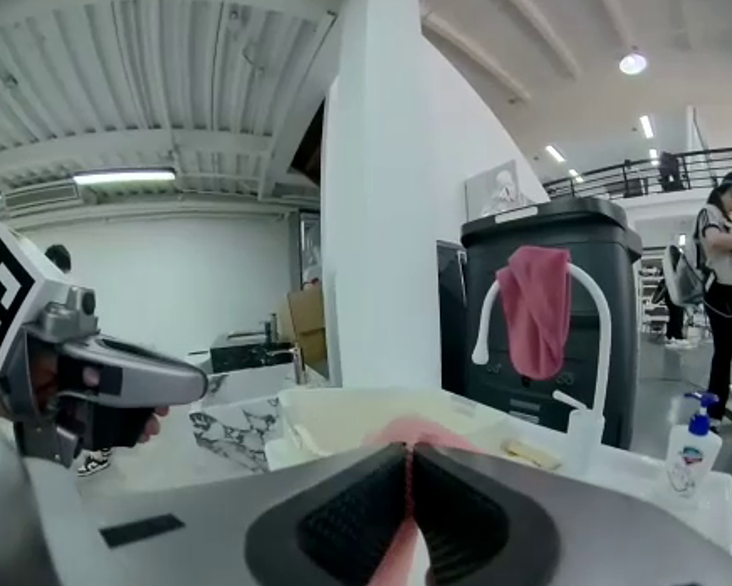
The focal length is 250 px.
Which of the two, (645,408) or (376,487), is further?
(645,408)

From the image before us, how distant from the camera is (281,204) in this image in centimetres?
375.1

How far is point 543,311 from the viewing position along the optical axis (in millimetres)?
294

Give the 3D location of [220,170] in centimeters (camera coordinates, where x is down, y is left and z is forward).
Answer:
(-161.0, 193.0, 309.8)

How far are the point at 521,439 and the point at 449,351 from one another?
2.282 ft

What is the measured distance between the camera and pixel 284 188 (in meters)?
3.496

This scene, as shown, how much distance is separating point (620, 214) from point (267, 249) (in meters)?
4.080

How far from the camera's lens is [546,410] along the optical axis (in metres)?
0.550

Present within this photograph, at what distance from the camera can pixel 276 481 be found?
62 millimetres

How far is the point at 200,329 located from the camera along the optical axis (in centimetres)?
342.3

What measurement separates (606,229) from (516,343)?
0.459 m

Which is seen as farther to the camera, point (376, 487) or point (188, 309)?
point (188, 309)

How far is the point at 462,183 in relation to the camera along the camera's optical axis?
2.110 metres

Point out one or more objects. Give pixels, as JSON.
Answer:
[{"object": "pink cloth", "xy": [393, 566]}]

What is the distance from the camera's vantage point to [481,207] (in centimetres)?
199.9

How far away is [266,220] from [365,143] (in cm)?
370.5

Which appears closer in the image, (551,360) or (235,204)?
(551,360)

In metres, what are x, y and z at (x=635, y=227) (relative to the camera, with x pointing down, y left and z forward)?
(-1.389, -4.746, 2.998)
